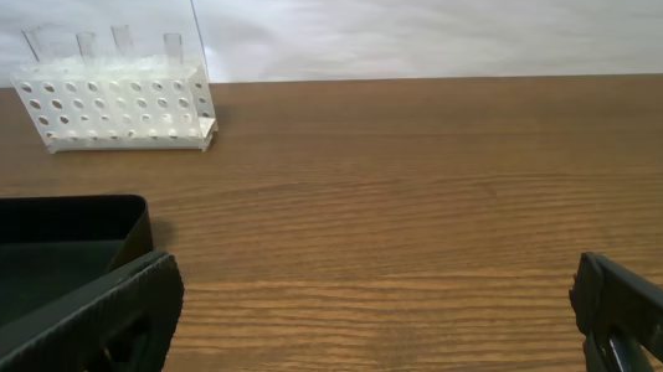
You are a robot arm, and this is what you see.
| the rack at (114,106) lateral side relative to the gripper | left |
| remaining gripper advance to the rack at (114,106) | 29.9 cm |
